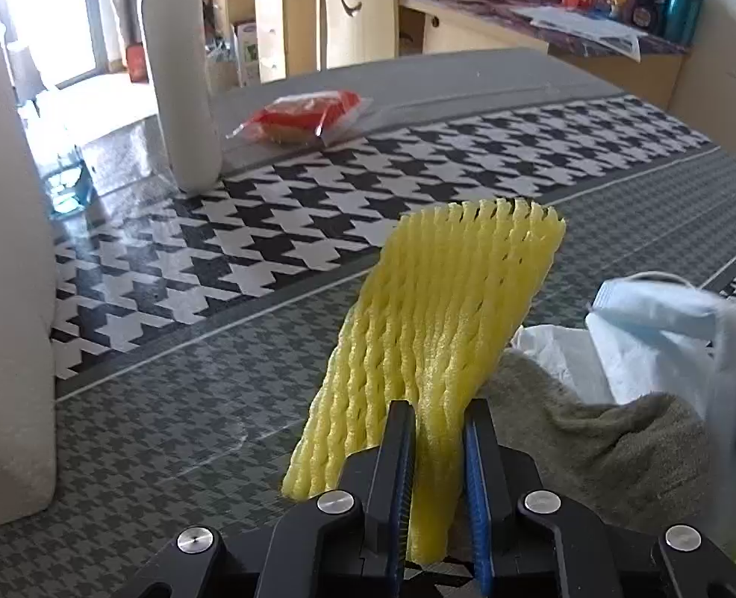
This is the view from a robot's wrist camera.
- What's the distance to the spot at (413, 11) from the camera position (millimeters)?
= 885
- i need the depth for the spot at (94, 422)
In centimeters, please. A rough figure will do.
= 17
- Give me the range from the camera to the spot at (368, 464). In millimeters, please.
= 92
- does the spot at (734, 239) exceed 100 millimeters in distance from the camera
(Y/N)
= Y
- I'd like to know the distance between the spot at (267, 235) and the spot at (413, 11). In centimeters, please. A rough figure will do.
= 89
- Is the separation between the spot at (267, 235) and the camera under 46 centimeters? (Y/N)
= Y
